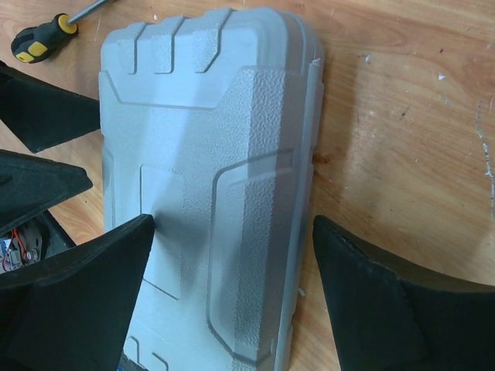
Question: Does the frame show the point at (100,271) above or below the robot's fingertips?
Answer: below

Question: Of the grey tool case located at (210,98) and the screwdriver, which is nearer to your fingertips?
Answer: the grey tool case

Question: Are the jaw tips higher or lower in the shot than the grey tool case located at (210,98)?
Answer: lower

